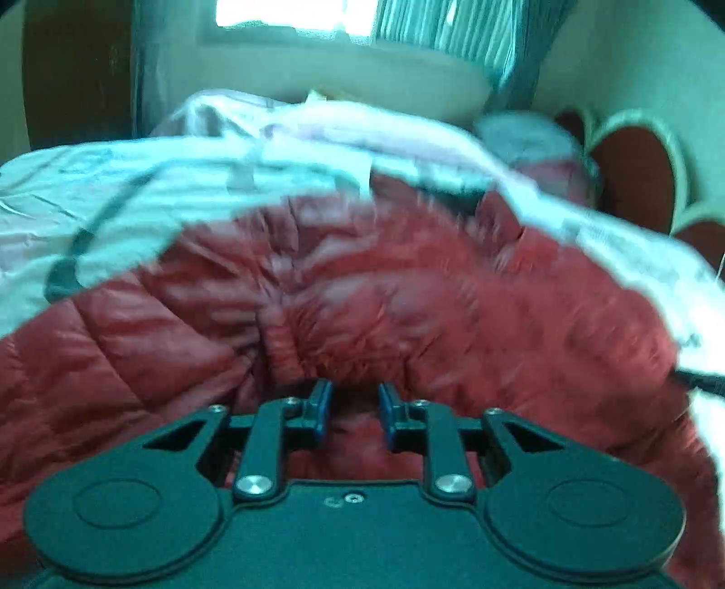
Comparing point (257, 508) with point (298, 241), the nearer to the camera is point (257, 508).
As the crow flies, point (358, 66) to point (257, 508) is 151.8 centimetres.
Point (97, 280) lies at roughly 17.9 centimetres from the camera.
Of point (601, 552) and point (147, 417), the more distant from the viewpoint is point (147, 417).
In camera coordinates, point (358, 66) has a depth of 114.8 centimetres.
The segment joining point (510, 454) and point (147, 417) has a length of 13.9 centimetres.
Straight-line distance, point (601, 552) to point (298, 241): 22.1 centimetres.
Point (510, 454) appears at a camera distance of 7.0 centimetres.
